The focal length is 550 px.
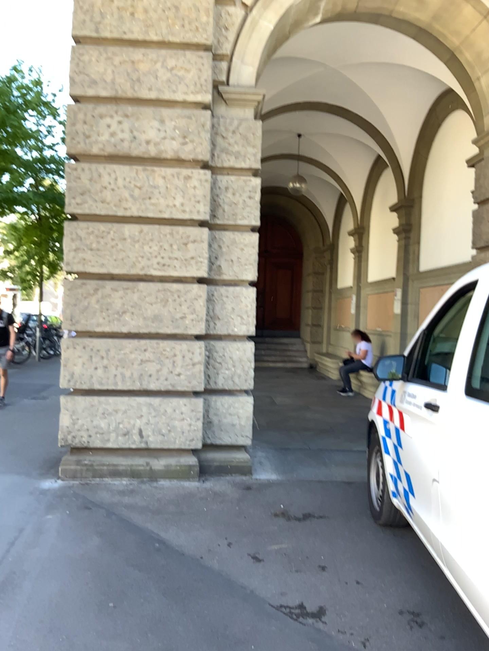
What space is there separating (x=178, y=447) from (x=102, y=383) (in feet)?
2.88

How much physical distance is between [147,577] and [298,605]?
849mm

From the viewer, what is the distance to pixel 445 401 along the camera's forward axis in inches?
98.6

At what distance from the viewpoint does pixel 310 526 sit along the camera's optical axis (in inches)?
154

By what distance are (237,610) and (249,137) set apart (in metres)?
3.83

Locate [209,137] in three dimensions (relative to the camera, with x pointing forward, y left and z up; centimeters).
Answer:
(492, 33, 168)

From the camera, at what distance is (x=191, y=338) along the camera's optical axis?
4.89 m

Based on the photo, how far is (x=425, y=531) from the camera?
2.85 metres

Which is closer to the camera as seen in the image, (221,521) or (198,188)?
(221,521)

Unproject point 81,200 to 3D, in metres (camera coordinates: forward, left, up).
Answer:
(4.73, 1.42, 1.06)

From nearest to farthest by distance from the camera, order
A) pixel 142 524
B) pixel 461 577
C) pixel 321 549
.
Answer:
pixel 461 577
pixel 321 549
pixel 142 524

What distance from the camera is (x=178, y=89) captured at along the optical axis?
4.75 metres

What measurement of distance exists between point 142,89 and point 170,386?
2.60m

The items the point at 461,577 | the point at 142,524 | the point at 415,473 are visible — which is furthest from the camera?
the point at 142,524

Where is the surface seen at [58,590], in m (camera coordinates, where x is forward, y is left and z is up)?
(2.87, 0.98, -1.40)

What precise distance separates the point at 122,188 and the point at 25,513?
2722mm

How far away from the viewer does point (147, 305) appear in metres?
4.81

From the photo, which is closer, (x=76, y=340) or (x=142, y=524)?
(x=142, y=524)

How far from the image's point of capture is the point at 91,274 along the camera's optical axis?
15.6 ft

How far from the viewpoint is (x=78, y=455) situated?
4852mm

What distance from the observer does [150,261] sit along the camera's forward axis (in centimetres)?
479

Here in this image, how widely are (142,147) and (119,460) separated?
9.03 ft
